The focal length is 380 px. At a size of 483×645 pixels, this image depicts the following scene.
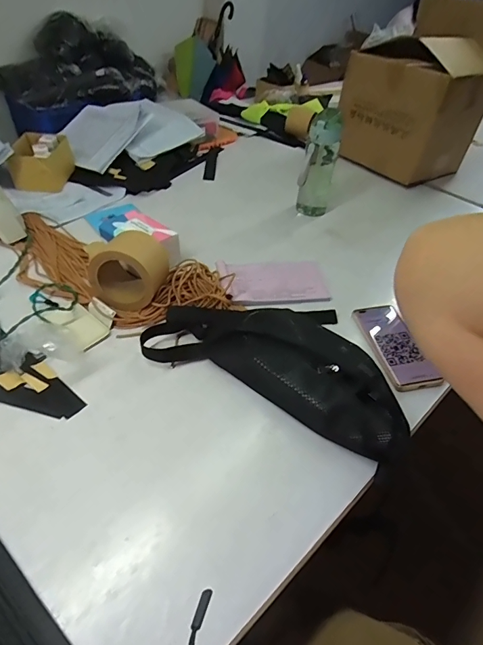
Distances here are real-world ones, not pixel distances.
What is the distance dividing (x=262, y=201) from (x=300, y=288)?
12.83 inches

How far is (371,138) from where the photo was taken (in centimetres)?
105.9

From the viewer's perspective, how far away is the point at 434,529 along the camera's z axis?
45.5 centimetres

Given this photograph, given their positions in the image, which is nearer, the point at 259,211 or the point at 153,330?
the point at 153,330

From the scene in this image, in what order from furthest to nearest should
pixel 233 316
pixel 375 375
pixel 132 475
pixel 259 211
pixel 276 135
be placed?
pixel 276 135 → pixel 259 211 → pixel 233 316 → pixel 375 375 → pixel 132 475

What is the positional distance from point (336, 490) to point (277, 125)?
1174 millimetres

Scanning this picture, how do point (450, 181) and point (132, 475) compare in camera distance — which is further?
point (450, 181)

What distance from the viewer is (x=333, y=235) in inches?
32.79

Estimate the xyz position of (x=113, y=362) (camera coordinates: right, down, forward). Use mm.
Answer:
(-185, 58, 553)

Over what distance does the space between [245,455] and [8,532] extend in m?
0.260

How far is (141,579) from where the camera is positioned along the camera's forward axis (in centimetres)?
37.1

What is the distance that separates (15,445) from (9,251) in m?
0.413

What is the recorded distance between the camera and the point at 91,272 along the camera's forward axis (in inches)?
22.82

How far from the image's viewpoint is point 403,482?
1.520 ft

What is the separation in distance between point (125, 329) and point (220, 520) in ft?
1.025

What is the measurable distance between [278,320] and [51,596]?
404 millimetres

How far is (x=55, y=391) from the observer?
0.507 metres

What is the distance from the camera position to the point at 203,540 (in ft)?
1.311

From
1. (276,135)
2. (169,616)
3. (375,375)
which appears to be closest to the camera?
(169,616)

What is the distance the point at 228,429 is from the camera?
0.496 metres

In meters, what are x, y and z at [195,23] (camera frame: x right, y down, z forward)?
(-0.269, -1.756, 2.256)

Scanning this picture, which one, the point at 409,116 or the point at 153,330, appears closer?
the point at 153,330

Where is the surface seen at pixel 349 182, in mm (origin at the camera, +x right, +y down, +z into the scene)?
(318, -412, 1132)
